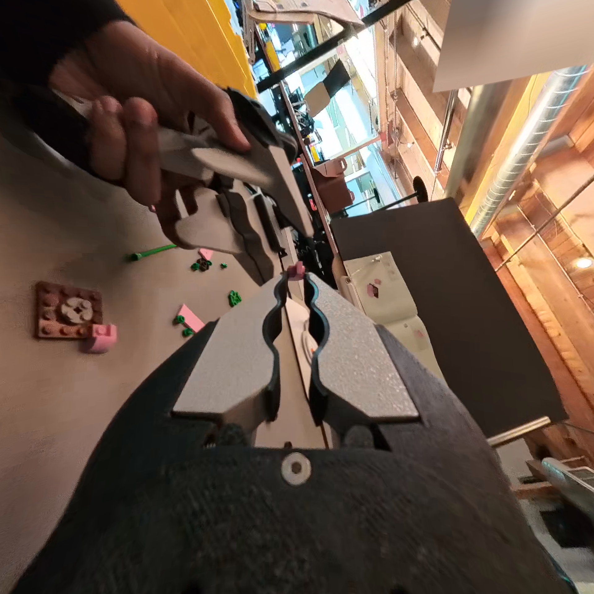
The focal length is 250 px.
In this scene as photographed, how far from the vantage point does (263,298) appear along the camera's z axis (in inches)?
4.27

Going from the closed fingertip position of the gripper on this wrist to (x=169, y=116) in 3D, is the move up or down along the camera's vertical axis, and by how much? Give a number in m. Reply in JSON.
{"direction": "up", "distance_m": 0.107}

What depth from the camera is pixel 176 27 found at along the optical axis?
0.336m

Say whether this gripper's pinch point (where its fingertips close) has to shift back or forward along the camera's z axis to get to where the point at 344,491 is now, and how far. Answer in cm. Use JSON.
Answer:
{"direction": "back", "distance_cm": 10.6}

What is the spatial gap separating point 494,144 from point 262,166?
13.659 ft

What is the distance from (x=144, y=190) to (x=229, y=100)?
81mm

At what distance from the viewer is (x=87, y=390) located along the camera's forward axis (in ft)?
0.481

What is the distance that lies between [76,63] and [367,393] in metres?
0.234

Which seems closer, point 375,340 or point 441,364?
point 375,340

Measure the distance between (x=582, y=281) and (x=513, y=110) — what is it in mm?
2239

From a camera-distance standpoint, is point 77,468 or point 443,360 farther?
point 443,360

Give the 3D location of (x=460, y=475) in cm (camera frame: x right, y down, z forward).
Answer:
(3.5, 3.8, 5.3)

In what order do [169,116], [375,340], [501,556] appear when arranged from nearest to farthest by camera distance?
[501,556], [375,340], [169,116]

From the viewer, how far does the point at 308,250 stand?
7.641 ft

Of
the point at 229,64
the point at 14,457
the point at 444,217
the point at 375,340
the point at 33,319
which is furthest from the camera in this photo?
the point at 444,217

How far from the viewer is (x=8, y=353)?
4.79 inches

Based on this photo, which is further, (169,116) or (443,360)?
(443,360)

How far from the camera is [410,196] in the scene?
2798 mm

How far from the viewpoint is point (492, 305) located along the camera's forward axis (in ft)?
1.564

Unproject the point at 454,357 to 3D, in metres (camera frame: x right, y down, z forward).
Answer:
(0.279, 0.107, 0.442)

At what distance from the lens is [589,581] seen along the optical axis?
411.9 centimetres

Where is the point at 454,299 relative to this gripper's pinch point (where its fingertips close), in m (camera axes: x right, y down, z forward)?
(0.299, 0.019, 0.323)

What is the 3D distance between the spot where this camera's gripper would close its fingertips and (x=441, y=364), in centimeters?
40.3

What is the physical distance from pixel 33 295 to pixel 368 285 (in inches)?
17.05

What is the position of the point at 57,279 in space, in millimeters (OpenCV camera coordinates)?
(-145, -11, 151)

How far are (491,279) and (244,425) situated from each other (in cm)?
58.9

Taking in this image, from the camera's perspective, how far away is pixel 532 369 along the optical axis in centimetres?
44.2
